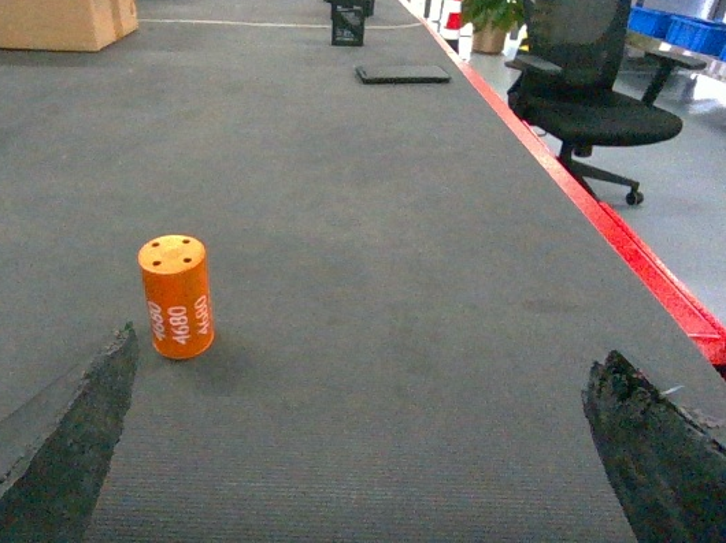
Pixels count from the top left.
(1) When the orange cap at (176, 294) is moved to the red strip at (596, 222), does it go right or left in the photo?
Solution: right
(2) which direction in depth does the orange cap at (176, 294) travel to get to the red strip at (596, 222): farther from the camera or closer to it?
Solution: farther
(3) Is the measured width of the orange cap at (176, 294) below 1 in? (Y/N)
Solution: N
